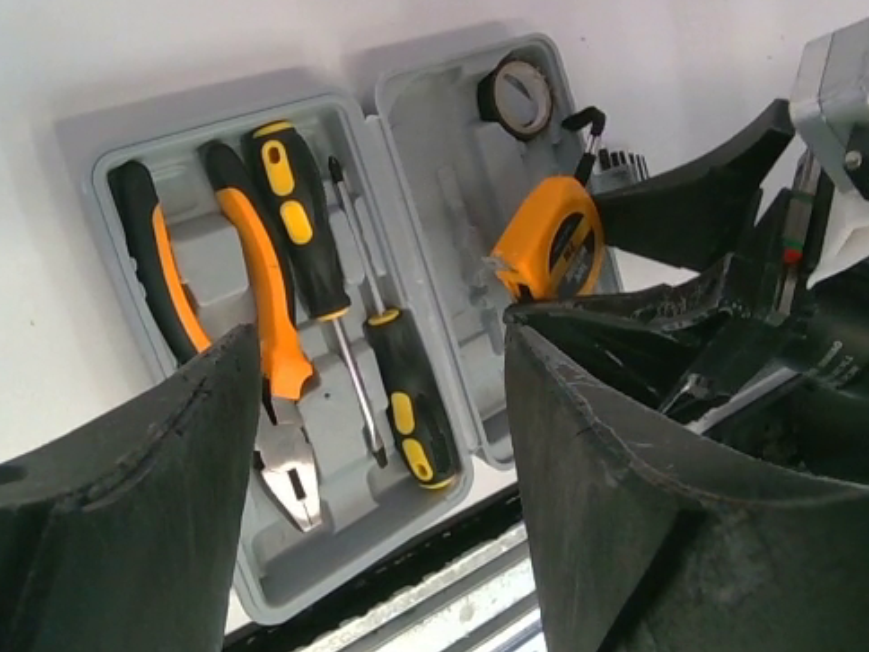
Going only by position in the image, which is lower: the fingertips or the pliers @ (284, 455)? In the image, the pliers @ (284, 455) appears lower than the fingertips.
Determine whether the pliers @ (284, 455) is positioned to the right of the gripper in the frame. No.
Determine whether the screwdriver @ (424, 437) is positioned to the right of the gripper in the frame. Yes.
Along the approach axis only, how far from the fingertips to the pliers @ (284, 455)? About 3.9 centimeters, forward only.
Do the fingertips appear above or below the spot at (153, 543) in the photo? The fingertips appear above the spot at (153, 543) in the photo.
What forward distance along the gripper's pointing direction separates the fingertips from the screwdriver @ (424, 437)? Still 5.7 centimeters.
